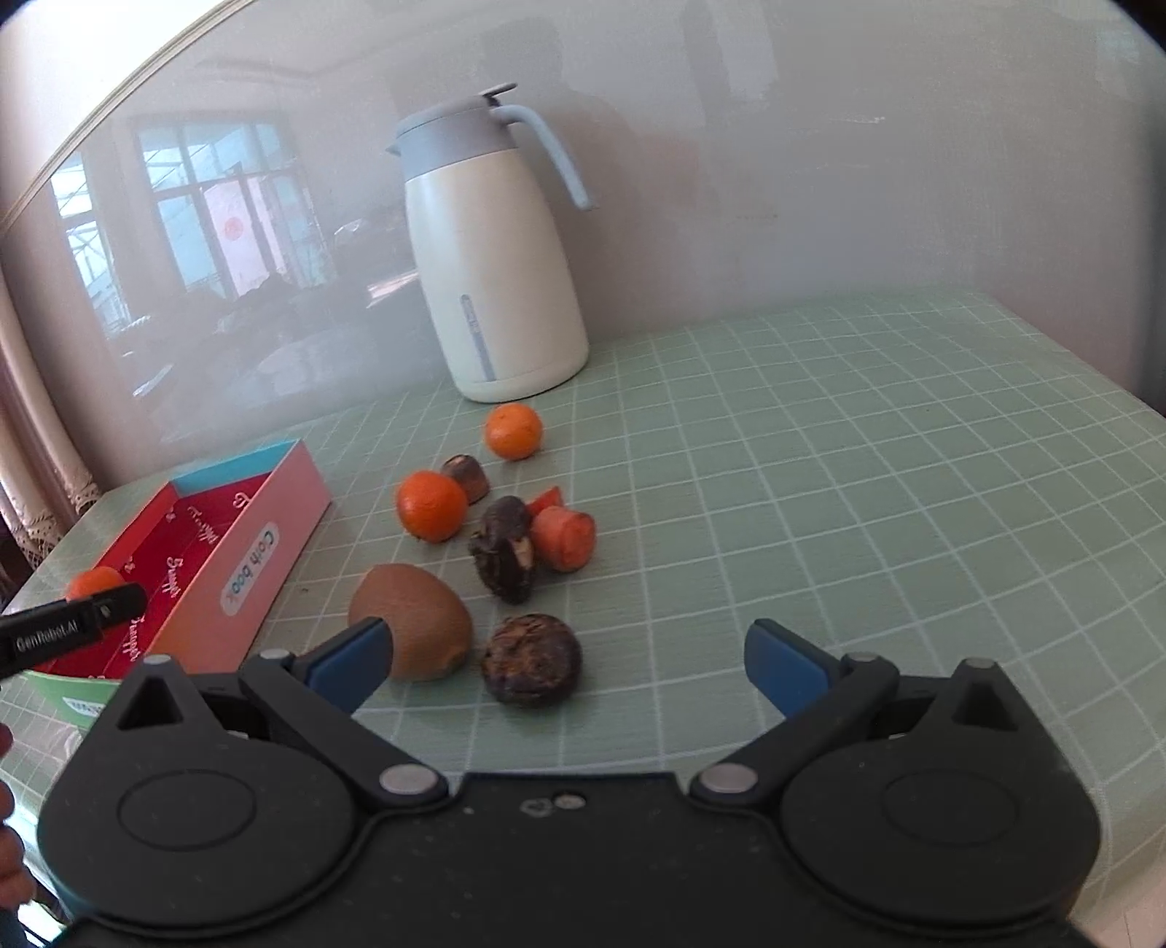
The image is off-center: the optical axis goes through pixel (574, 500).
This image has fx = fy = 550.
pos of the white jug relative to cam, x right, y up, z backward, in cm (-6.4, 19.3, -39.8)
